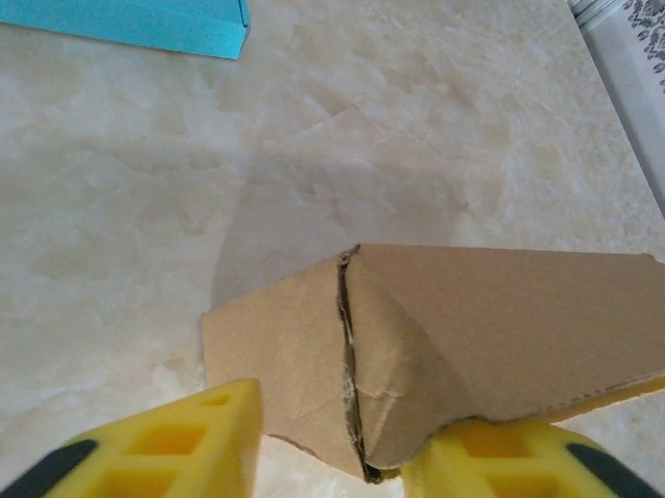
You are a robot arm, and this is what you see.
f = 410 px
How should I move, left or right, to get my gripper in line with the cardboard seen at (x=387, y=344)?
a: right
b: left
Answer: a
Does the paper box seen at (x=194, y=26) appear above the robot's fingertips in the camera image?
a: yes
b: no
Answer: a
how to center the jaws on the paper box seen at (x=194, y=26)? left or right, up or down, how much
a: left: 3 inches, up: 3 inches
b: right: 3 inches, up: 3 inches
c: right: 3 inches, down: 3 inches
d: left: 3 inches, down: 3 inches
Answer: a
